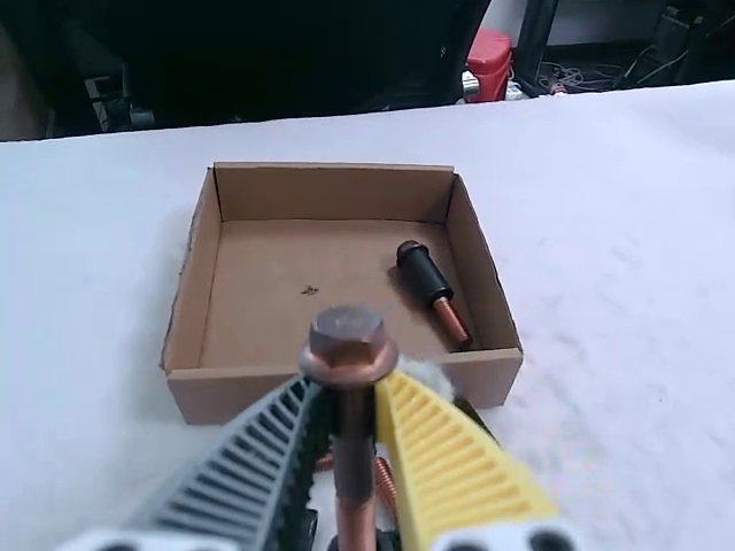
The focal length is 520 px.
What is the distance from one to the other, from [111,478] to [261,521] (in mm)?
180

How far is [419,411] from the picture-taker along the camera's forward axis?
0.350 ft

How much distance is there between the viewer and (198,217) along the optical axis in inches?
11.62

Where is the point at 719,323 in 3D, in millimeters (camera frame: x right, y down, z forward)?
(209, 28, 309)

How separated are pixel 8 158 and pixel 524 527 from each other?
47.3 cm

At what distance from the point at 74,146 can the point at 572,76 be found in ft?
7.38

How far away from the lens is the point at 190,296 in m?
0.26

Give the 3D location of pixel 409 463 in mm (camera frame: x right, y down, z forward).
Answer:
(8, 34, 95)

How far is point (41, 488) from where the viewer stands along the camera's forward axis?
0.22 metres

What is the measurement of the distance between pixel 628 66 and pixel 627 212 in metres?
2.36

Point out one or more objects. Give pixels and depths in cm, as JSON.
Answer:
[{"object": "cardboard box", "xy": [190, 286], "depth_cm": 26.5}, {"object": "copper bolt", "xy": [347, 346], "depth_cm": 11.1}]

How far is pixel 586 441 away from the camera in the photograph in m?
0.25

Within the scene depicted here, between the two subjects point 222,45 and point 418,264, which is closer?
point 418,264

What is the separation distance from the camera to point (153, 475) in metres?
0.23

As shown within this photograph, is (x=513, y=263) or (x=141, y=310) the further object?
(x=513, y=263)

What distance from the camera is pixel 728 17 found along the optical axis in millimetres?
1957

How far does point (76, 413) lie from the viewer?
0.25 metres

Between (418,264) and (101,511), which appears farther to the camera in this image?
(418,264)
